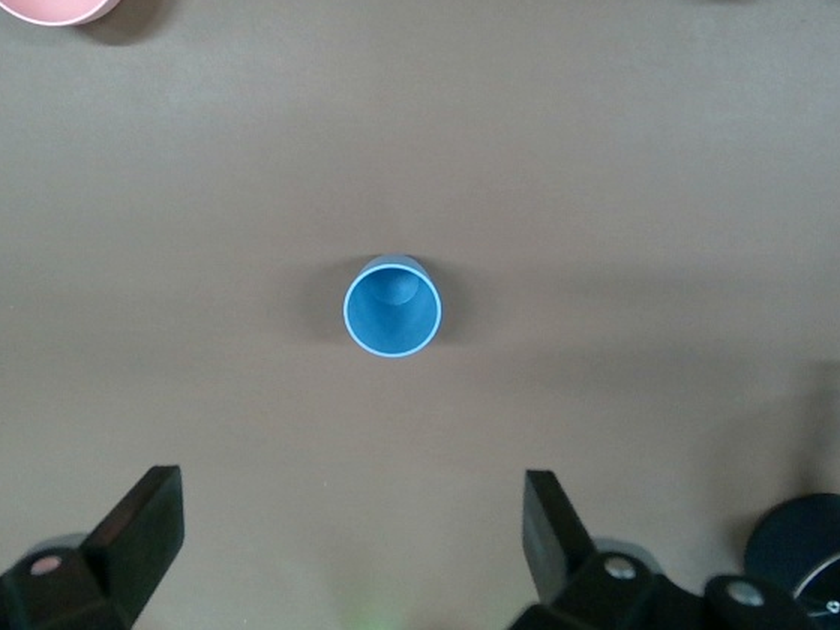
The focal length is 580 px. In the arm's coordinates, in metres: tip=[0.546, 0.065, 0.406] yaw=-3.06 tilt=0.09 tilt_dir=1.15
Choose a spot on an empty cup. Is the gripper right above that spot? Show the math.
Empty cup: at (393, 306)
Where the gripper would land: (398, 260)
Error right in the image ≈ -0.006 m
Error up in the image ≈ -0.054 m
Image right, in the arm's axes = (cos(yaw), sin(yaw)) = (cos(-3.06), sin(-3.06)) = (-0.997, -0.082)
Image up, in the arm's axes = (-sin(yaw), cos(yaw)) = (0.082, -0.997)
Move = error right × image right + error up × image up = -0.006 × (-0.997, -0.082) + (-0.054) × (0.082, -0.997) = (0.002, 0.054) m
Goal = tip + move = (0.546, 0.065) + (0.002, 0.054) = (0.548, 0.119) m
Length of the move = √(0.002² + 0.054²) = 0.054 m
Lined up (within 0.02 m)? 0.054 ≥ 0.02, so no
